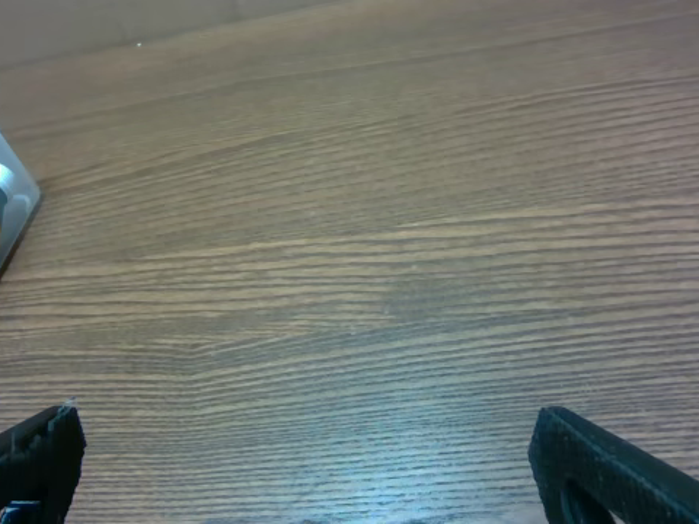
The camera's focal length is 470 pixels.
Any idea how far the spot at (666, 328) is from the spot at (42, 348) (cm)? Roughly 34.3 cm in a straight line.
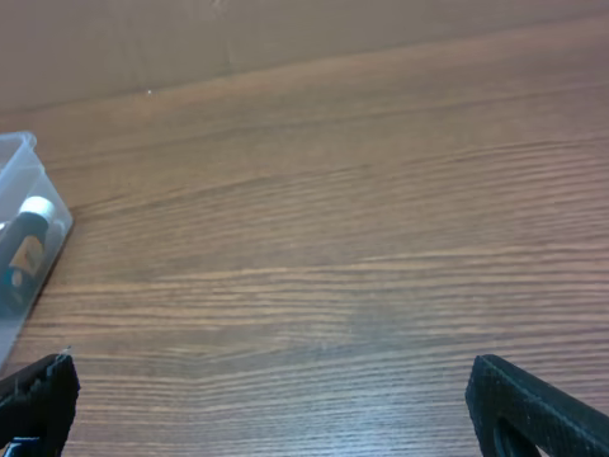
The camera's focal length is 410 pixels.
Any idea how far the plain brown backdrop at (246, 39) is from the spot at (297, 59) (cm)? Roughly 7.8 cm in a straight line.
